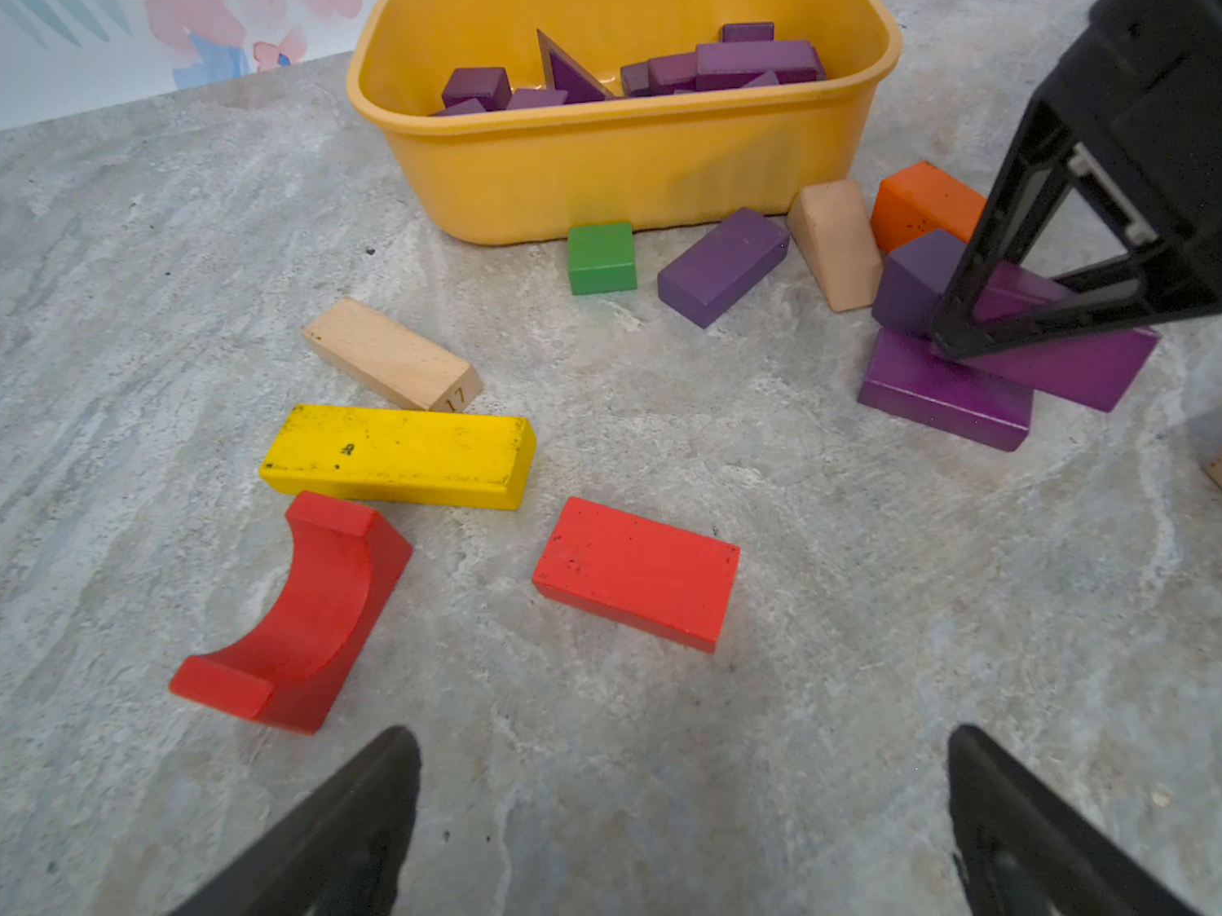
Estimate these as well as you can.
In the real world, how wide is the green cube?
About 29 millimeters.

Would a 20 millimeters slot accommodate the purple bar located at (x=742, y=248) widthwise? Answer yes or no.
No

Tell me the actual length of the purple bar located at (x=742, y=248).
Somewhere around 61 millimeters.

